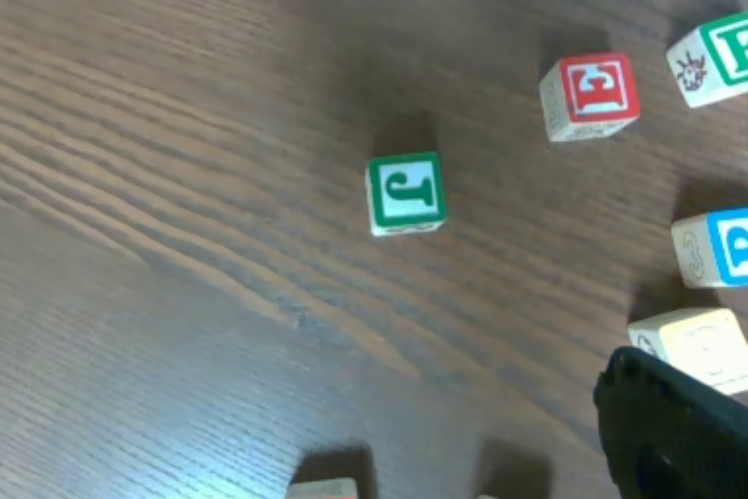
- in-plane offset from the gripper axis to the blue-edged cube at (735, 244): right 18.1 cm, down 6.9 cm
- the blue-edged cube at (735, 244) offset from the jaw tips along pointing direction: 14.2 cm
